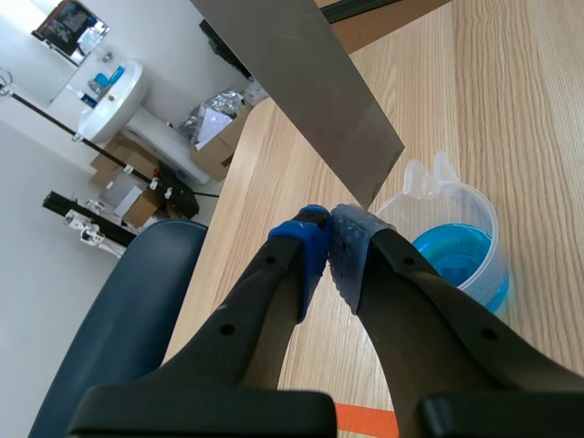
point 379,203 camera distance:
0.40 m
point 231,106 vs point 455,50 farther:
point 231,106
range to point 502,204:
0.31 m
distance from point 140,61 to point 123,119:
0.42 m
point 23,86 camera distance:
2.09 m
